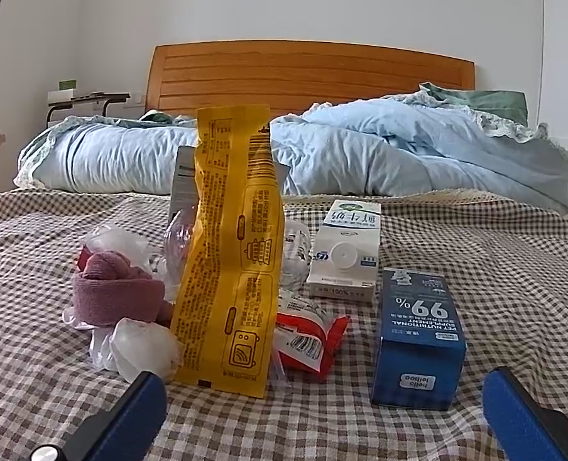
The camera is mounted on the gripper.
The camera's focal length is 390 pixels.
measured depth of the spot at column 55, row 40:
173.4 cm
camera-to-purple cloth distance:
25.4 cm
white carton pixel:
column 347, row 251
farther from viewpoint the spot at column 156, row 117 vs the blue box:
The spot at column 156, row 117
